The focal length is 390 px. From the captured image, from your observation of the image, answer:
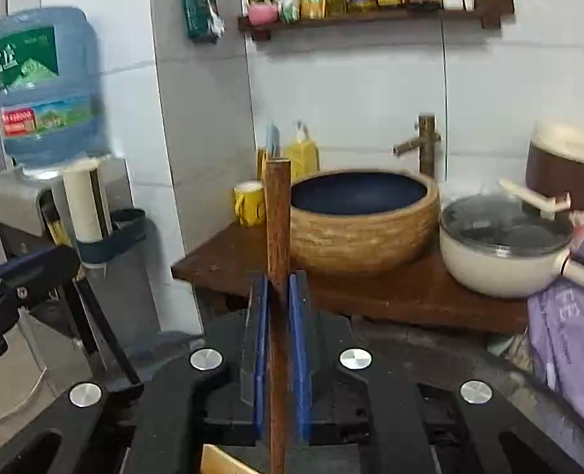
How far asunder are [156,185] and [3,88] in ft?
1.550

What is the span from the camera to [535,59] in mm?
805

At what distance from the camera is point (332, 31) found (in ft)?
3.273

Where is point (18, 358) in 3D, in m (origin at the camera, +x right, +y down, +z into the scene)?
(-0.868, 0.432, 1.010)

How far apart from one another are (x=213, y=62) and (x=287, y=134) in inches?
12.77

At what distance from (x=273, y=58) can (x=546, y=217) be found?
87.7 cm

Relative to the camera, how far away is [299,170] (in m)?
1.131

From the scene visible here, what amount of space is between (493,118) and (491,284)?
1.668ft

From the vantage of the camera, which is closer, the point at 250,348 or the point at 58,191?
the point at 250,348

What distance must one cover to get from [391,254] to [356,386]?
0.723m

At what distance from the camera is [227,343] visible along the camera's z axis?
3.52 inches

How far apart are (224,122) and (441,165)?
0.629 metres

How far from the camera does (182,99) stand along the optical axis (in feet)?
2.954

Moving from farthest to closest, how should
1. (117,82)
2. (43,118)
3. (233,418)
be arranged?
(117,82)
(43,118)
(233,418)

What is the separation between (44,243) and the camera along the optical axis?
0.787 metres

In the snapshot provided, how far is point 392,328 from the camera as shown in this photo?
669 mm

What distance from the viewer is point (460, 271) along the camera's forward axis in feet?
2.296

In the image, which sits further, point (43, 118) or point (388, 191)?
point (388, 191)

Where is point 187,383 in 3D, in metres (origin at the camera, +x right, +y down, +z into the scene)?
(-0.020, 0.030, 0.073)

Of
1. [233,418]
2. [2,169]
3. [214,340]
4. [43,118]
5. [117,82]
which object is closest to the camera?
[233,418]

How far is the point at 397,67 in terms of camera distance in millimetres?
970

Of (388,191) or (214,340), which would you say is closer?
(214,340)

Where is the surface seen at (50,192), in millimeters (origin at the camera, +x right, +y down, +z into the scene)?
(-537, -82, 755)
